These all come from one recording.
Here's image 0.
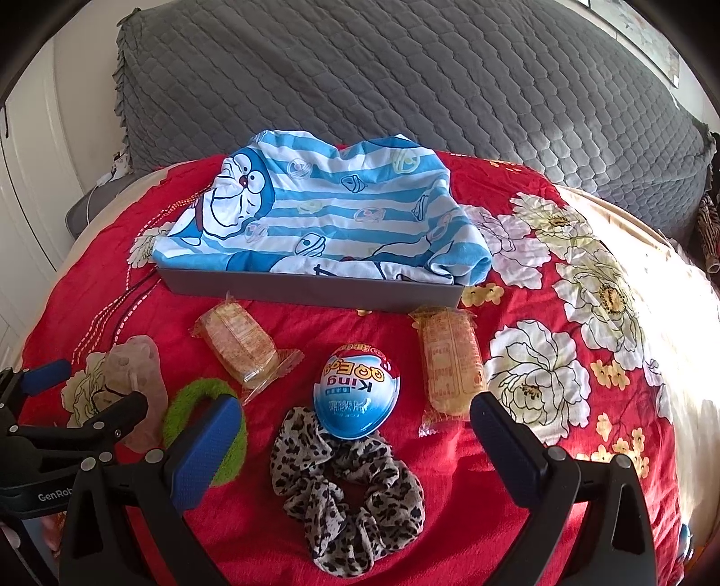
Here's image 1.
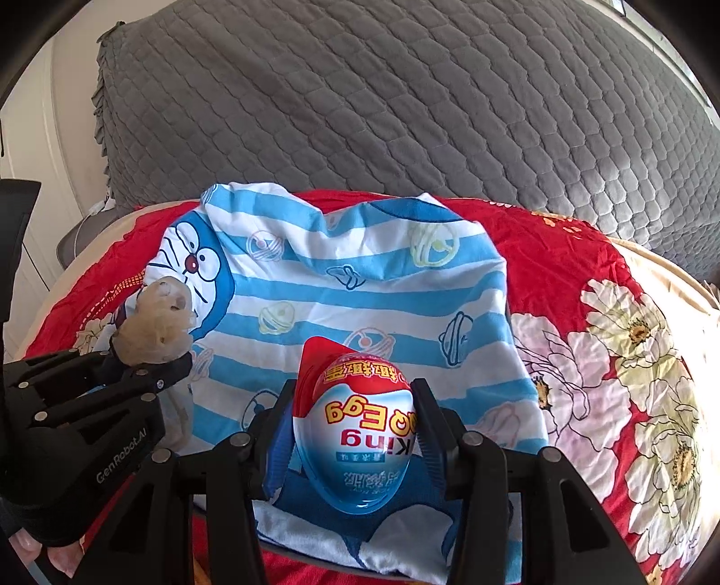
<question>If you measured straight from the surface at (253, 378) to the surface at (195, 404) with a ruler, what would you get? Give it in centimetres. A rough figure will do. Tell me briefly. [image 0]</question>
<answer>Looks like 5 centimetres.</answer>
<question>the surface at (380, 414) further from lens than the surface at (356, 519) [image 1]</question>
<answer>no</answer>
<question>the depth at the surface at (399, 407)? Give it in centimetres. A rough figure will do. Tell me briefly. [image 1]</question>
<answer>Roughly 9 centimetres from the viewpoint.</answer>
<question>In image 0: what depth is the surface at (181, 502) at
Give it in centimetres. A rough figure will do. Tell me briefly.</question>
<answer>Looks like 5 centimetres.</answer>
